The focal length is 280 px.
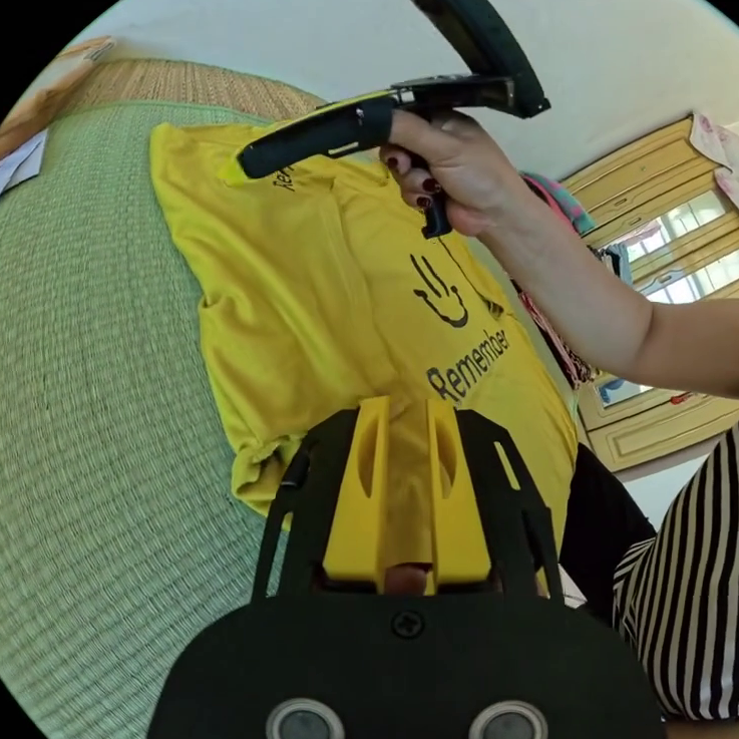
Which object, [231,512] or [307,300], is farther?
[307,300]

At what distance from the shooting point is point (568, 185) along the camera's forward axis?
5.748ft

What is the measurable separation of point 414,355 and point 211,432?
0.843 feet

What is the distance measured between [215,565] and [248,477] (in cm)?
6.5

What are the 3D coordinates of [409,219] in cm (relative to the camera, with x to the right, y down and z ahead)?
(8.1, -34.0, 58.7)

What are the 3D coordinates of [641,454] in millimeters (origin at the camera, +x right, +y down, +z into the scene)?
(2610, 731, 1791)

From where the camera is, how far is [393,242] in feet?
1.565

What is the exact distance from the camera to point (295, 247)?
303 mm

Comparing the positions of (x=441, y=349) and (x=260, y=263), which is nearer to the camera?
(x=260, y=263)

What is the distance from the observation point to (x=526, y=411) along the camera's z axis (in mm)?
547

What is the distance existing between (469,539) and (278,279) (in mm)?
258

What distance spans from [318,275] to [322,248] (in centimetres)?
5.1

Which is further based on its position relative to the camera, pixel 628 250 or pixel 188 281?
pixel 628 250

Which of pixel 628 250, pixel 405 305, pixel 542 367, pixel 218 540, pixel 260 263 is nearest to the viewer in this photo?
pixel 218 540

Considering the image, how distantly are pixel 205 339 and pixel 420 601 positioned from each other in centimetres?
21.5

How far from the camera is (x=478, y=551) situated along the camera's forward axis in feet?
0.186

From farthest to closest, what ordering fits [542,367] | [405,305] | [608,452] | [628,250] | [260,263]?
[608,452]
[628,250]
[542,367]
[405,305]
[260,263]

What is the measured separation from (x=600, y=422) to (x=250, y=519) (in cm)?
296.3

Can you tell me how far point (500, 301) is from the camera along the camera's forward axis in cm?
75.5

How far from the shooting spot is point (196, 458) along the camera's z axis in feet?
0.555

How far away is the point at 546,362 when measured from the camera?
0.949 meters

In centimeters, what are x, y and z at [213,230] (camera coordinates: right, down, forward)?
(-15.5, -13.9, 24.0)

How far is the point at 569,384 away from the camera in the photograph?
108.4 cm
